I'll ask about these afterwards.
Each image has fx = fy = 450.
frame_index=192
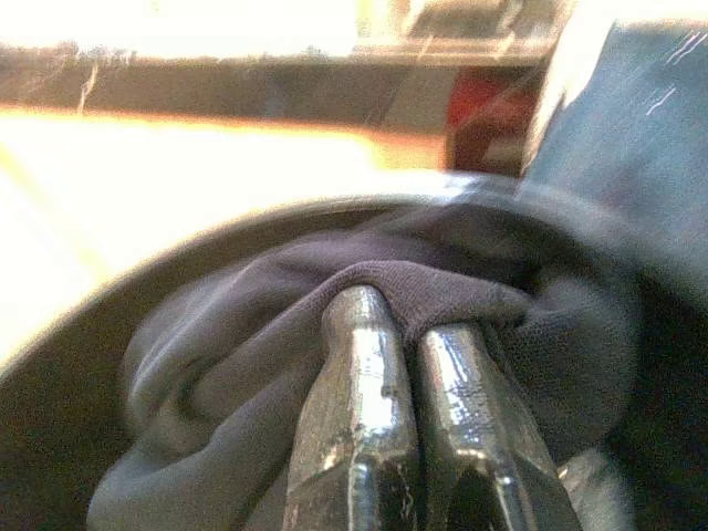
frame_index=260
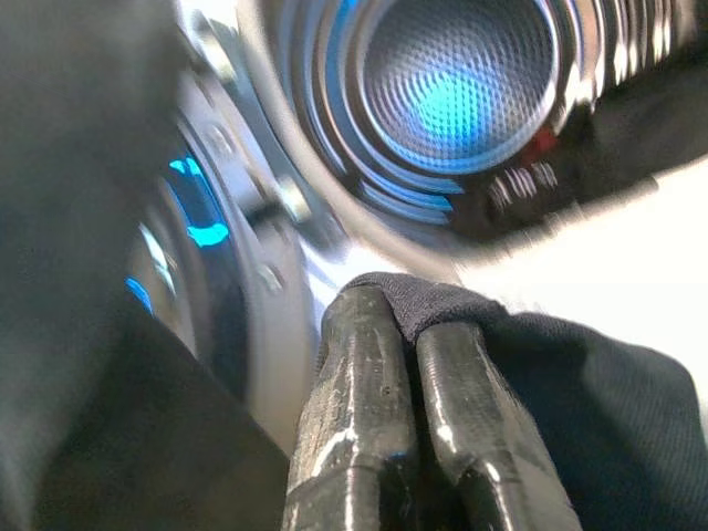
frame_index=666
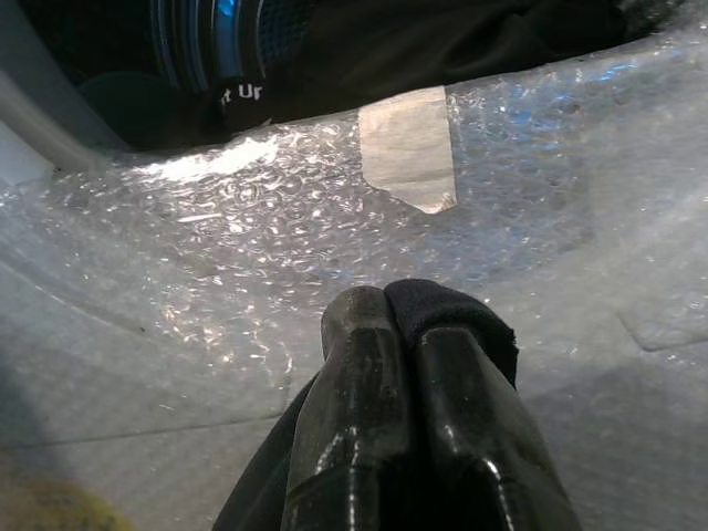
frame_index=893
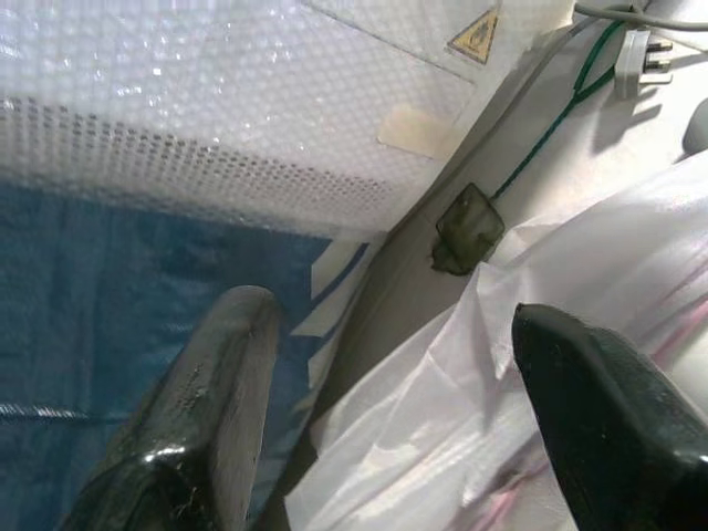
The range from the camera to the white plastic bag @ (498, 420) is forty-one centimetres.
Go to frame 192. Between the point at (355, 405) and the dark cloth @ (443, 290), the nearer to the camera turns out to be the point at (355, 405).
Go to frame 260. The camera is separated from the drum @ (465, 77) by sixty-six centimetres.
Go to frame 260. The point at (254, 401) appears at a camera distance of twenty-nine centimetres.
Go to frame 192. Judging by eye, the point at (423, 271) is eight centimetres from the camera.
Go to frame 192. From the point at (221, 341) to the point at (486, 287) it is seven centimetres.
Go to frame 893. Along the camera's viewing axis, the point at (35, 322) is thirty-five centimetres out.
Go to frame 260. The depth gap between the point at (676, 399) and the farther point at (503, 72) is fifty-five centimetres.
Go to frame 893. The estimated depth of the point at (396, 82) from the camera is thirty-four centimetres.
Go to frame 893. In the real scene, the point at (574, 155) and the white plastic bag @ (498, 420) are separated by twenty-seven centimetres, point to point.
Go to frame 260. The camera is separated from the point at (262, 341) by thirty centimetres.
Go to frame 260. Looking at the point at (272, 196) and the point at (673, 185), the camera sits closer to the point at (673, 185).
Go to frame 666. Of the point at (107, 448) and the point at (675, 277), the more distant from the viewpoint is the point at (107, 448).
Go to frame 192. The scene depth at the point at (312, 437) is six centimetres.
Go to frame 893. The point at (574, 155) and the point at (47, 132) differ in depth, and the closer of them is the point at (47, 132).
